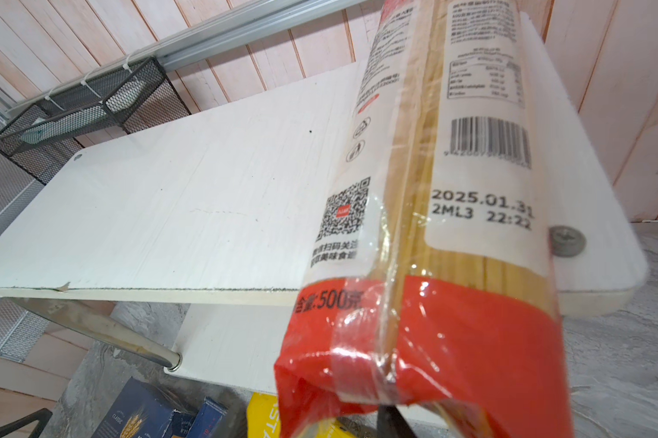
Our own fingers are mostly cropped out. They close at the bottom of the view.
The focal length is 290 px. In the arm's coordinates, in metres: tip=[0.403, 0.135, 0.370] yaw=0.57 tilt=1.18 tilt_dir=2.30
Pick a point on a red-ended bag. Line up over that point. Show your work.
Red-ended bag: at (432, 225)
Spot straight below the gripper: (318, 422)
Error right in the image ≈ 0.048 m
Error up in the image ≈ 0.039 m
Image right, in the arm's axes = (cos(yaw), sin(yaw)) = (cos(0.57), sin(0.57)) = (0.842, 0.540)
Image up, in the arm's axes = (-sin(yaw), cos(yaw)) = (-0.540, 0.842)
Move = error right * image right + error up * image up = 0.048 * (0.842, 0.540) + 0.039 * (-0.540, 0.842) = (0.019, 0.059) m
Target = tip + move = (0.403, 0.135) + (0.019, 0.059) = (0.422, 0.194) m
Distance to move = sqrt(0.019^2 + 0.059^2) = 0.062 m
Lined up before moving (within 0.02 m)? 0.062 >= 0.02, so no
